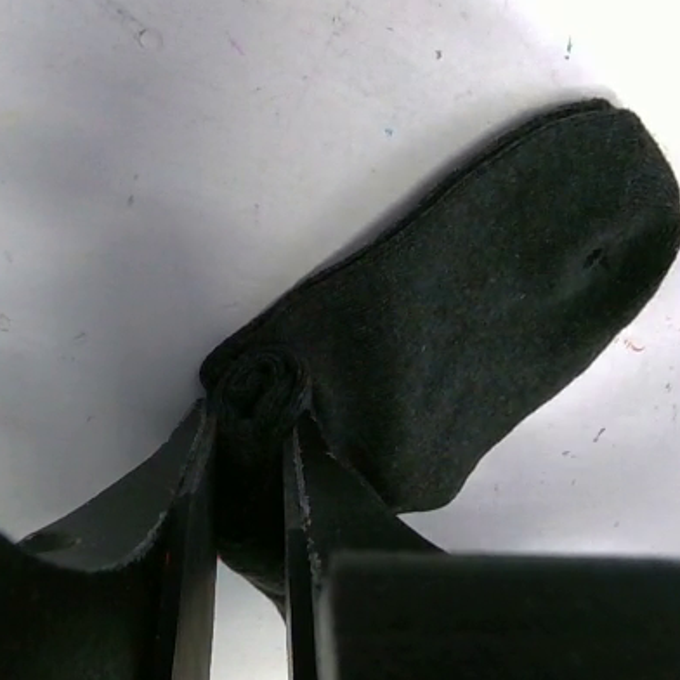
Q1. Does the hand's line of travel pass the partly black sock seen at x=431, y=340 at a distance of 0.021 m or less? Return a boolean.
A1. false

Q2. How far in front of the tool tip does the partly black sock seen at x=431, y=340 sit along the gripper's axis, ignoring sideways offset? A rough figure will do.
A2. 0.02 m

